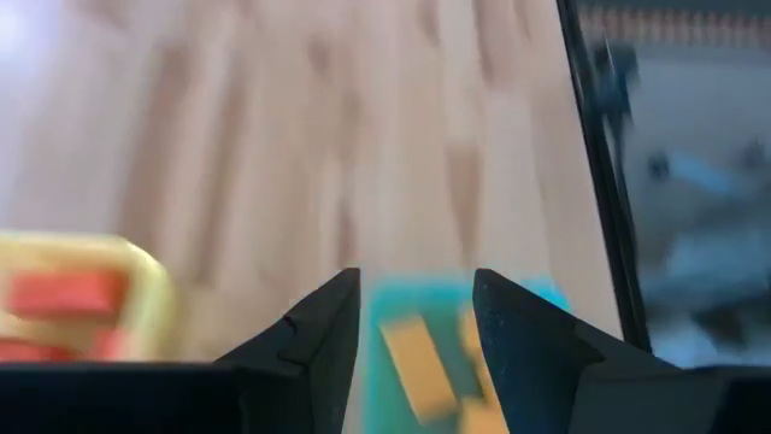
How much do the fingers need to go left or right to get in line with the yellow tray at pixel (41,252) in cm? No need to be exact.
left: 23 cm
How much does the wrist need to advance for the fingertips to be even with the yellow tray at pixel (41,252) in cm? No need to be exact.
about 12 cm
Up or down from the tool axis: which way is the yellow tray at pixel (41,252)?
down
